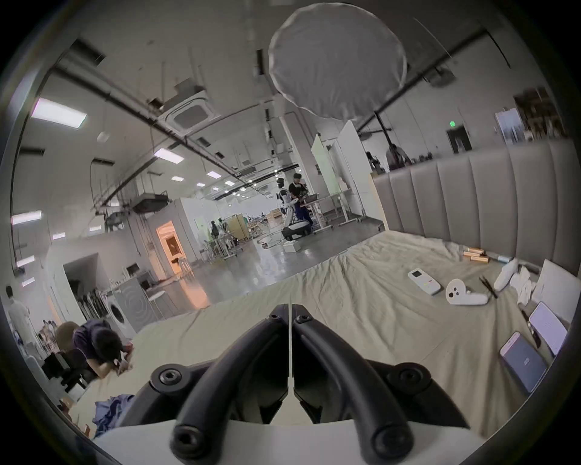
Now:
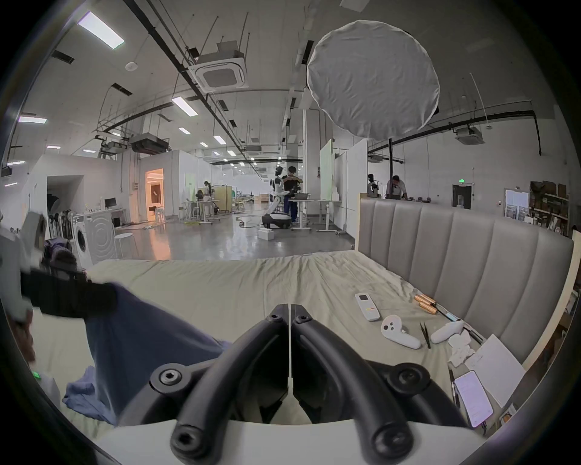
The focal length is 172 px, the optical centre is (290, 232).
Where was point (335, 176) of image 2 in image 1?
[336, 167]
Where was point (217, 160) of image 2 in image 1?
[218, 194]
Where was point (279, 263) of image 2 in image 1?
[320, 270]
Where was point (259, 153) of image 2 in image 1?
[255, 173]
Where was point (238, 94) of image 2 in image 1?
[214, 126]
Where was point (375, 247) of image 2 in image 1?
[405, 220]
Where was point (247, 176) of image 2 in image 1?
[253, 199]
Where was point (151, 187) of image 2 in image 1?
[166, 241]
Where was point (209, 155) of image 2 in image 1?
[210, 192]
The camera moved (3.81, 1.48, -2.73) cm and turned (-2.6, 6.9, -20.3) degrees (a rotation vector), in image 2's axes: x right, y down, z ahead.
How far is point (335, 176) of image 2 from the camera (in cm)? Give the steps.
In image 1: (336, 167)
Lens distortion: small
Corrected for the turn = (336, 167) rotated by (2.6, -6.9, 20.3) degrees = (336, 177)
Shift in x = 336 - 335 = 1 px, too small to triangulate
Depth ≈ 399.7 cm
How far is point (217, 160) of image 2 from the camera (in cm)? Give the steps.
In image 1: (218, 194)
Lens distortion: too large to triangulate
Depth ≈ 692.0 cm
